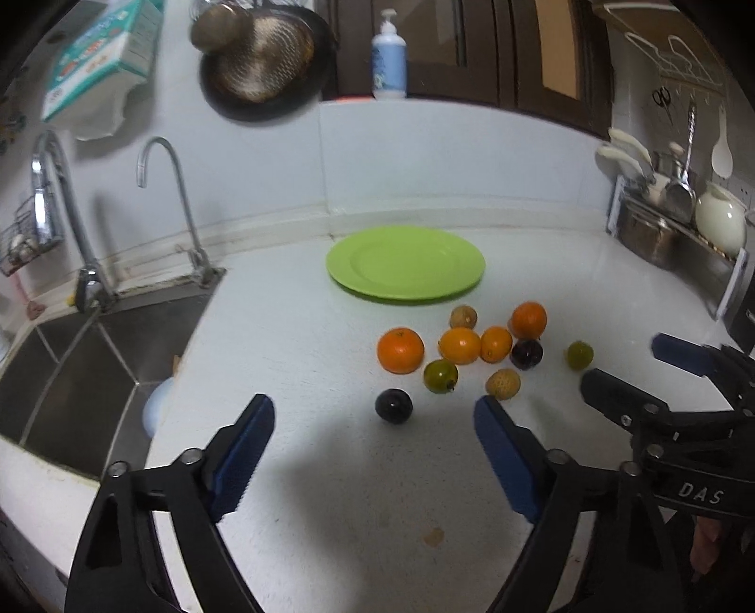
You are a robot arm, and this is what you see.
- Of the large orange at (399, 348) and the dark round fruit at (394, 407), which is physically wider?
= large orange
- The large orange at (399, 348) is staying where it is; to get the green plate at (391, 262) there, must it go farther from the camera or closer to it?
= closer
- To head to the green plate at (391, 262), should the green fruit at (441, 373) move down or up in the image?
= up
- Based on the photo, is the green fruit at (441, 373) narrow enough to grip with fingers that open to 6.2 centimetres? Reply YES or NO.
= YES
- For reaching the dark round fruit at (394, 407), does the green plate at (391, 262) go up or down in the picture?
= down
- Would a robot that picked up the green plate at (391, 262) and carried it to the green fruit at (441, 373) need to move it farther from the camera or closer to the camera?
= closer
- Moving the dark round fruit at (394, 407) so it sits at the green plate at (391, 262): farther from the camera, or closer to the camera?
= farther
